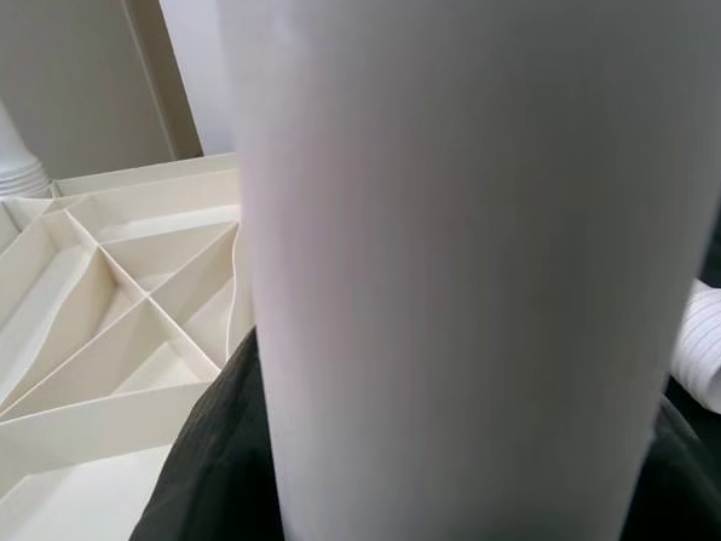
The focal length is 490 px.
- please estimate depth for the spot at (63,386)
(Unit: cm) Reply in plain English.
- Estimated at 23 centimetres.
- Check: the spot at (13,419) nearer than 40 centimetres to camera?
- yes
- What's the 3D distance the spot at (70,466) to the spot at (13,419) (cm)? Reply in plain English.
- Approximately 4 centimetres.
